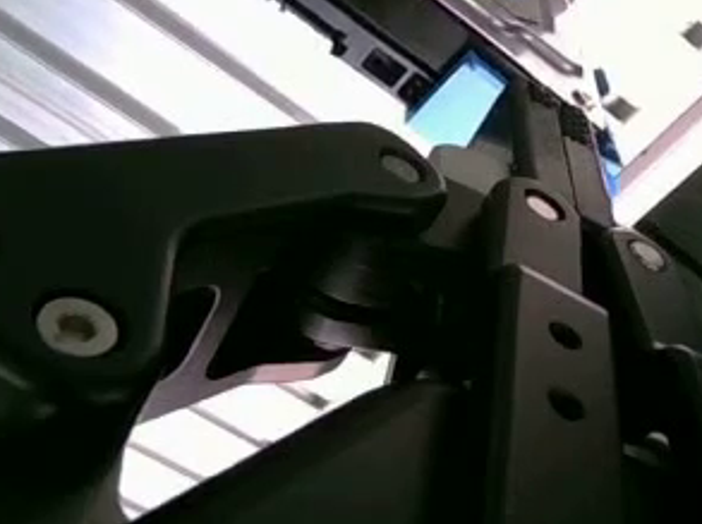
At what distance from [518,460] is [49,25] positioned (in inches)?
12.61

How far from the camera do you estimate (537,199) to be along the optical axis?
0.400 ft

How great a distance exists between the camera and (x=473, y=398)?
89 millimetres

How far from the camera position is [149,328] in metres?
0.080

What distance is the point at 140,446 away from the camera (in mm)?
483

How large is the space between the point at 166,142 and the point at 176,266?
1.6 centimetres

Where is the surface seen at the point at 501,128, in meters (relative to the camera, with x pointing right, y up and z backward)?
(0.024, 0.021, -0.146)

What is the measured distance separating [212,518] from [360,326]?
0.048 meters

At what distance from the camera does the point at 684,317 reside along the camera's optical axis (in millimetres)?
111

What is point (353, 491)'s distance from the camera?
7.7cm

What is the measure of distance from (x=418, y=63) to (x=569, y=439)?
114 millimetres

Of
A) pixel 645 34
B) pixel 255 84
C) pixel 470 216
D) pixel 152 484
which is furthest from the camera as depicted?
pixel 152 484

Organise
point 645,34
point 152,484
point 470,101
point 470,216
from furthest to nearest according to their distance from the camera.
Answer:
point 152,484, point 645,34, point 470,101, point 470,216

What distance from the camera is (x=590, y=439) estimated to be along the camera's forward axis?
8.3 centimetres

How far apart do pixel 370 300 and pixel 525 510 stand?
0.150ft

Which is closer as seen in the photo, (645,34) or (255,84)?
(645,34)

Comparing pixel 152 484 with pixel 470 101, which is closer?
pixel 470 101

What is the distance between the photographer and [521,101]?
5.79 inches

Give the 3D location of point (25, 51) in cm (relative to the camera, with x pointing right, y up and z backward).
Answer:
(-11.9, 7.8, -36.2)

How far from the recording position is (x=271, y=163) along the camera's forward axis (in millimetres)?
105

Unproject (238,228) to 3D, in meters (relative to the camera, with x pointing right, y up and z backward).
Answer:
(-0.011, 0.003, -0.098)

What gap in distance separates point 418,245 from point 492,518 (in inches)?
1.82

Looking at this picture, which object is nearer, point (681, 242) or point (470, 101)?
point (470, 101)
